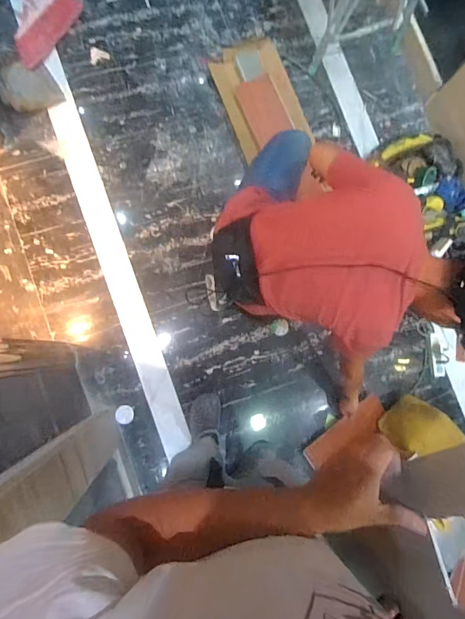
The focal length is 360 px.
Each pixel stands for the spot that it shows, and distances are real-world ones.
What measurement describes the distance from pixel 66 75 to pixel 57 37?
0.479 feet

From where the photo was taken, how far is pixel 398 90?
5.483 ft

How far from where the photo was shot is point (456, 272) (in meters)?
0.823

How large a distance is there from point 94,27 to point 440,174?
5.182 feet

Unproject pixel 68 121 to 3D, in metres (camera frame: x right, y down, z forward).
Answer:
(-0.671, -0.770, 1.481)

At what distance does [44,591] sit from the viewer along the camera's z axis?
0.244 meters

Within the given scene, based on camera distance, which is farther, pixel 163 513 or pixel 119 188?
pixel 119 188

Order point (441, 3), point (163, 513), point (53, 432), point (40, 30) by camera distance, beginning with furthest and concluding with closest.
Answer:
point (441, 3), point (40, 30), point (53, 432), point (163, 513)

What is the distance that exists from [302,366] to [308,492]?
110.5cm

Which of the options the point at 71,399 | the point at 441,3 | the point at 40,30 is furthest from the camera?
the point at 441,3

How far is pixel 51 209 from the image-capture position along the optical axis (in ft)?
4.790

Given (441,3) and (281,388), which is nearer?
(281,388)

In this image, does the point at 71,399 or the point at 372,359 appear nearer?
the point at 71,399

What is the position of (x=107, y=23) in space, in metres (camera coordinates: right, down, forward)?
(-0.526, -1.208, 1.527)

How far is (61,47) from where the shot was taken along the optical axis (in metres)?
1.498

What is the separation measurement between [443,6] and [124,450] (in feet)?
8.092

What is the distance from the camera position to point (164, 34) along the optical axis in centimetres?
155.0

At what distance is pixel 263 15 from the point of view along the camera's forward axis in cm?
160.6

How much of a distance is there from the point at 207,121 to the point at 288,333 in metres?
0.981

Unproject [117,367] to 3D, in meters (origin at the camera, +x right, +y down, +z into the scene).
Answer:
(-0.458, 0.233, 1.438)

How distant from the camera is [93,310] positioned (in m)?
1.452

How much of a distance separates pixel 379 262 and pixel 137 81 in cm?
132.0

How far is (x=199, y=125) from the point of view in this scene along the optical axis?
5.109 feet
